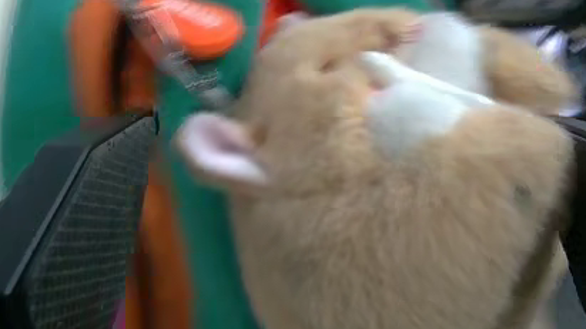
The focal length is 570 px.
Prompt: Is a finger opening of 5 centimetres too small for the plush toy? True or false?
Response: True

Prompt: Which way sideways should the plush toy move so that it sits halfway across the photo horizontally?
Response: Left

